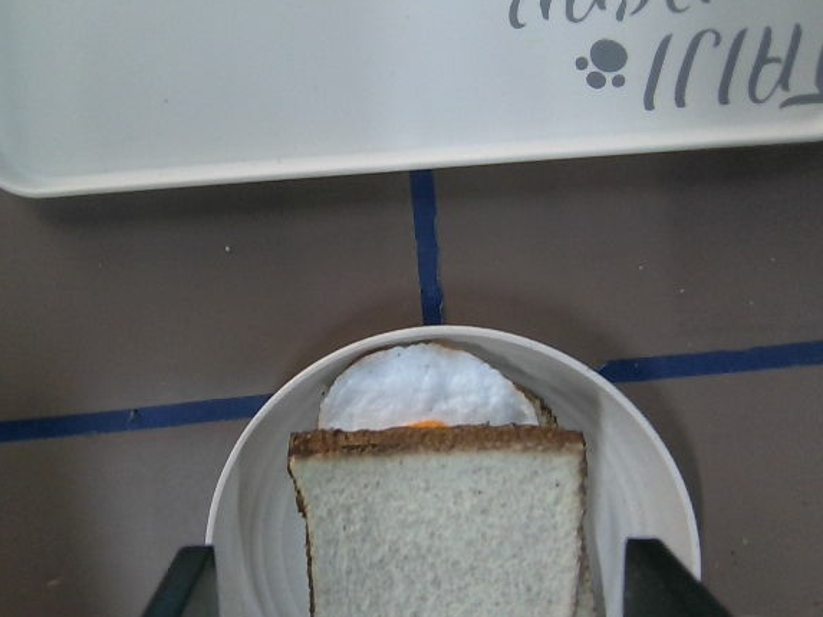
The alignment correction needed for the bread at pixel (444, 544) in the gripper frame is 1.7 centimetres to the right and 3.8 centimetres down.
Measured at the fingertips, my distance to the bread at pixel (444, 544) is 9.7 centimetres.
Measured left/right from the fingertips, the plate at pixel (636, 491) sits 9.7 centimetres to the right.
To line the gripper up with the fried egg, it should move 1.3 centimetres to the right and 1.9 centimetres up.
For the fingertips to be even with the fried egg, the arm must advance 10.7 centimetres.
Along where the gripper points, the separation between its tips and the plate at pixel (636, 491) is 10.8 centimetres.
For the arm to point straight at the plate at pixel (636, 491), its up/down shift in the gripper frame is 2.5 centimetres down.
